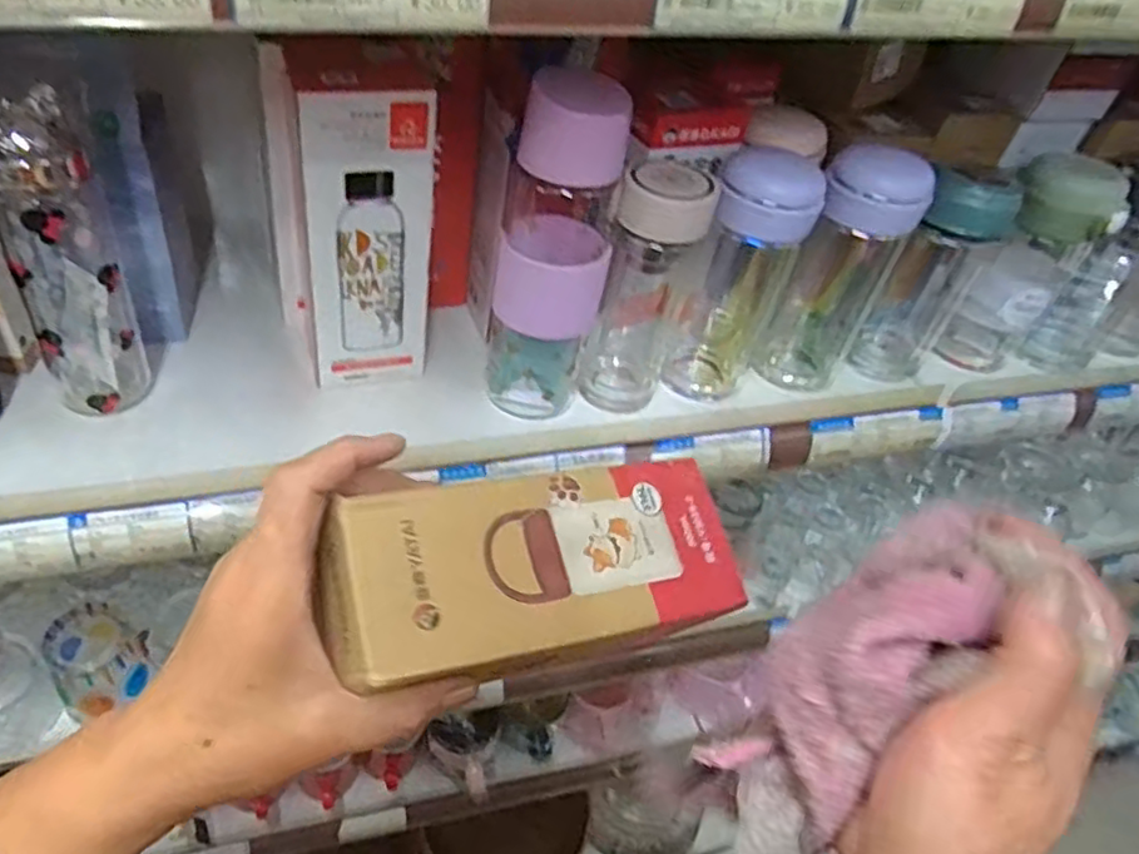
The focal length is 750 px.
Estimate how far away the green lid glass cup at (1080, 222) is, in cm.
57.3
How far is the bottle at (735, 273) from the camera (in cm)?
52.0
